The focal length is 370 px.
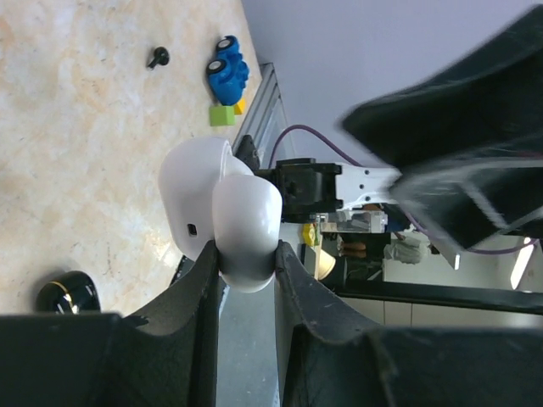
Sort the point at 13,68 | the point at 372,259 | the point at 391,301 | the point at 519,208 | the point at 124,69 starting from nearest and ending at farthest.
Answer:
the point at 519,208, the point at 13,68, the point at 124,69, the point at 391,301, the point at 372,259

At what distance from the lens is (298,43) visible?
0.692 m

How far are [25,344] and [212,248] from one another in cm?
10.5

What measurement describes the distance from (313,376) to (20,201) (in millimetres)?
248

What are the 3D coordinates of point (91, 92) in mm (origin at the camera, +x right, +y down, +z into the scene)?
(-149, -92, 293)

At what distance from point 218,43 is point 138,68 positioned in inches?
7.60

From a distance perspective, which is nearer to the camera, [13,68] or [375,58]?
[13,68]

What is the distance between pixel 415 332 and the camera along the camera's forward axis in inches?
1.36

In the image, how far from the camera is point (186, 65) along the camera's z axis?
433 mm

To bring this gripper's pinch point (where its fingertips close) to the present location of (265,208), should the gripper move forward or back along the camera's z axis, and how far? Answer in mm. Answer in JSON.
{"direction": "back", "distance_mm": 31}

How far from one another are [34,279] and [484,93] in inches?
11.66

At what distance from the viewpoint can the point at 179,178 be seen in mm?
124

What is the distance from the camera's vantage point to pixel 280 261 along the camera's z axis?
0.125 m

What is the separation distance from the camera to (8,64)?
22.5 centimetres

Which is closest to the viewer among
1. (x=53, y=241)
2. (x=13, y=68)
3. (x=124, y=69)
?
(x=13, y=68)

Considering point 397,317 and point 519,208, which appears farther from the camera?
point 397,317

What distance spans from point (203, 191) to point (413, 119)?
0.110 meters

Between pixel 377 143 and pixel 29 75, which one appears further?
pixel 29 75

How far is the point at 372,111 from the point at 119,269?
0.874ft

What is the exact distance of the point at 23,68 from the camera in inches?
9.24

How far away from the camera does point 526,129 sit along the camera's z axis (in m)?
0.178

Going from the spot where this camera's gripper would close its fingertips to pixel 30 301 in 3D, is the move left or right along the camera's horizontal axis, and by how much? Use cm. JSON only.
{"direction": "left", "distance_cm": 15.8}

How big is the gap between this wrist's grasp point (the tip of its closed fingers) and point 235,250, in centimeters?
2.6

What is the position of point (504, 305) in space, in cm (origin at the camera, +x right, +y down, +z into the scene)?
(244.0, 107.4, 397.2)

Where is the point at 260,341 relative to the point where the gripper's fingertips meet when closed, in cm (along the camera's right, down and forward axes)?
(-1.3, 23.0, 51.5)

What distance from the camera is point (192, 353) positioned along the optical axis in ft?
0.211

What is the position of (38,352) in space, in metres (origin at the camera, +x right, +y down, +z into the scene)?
(-0.020, 0.013, 0.030)
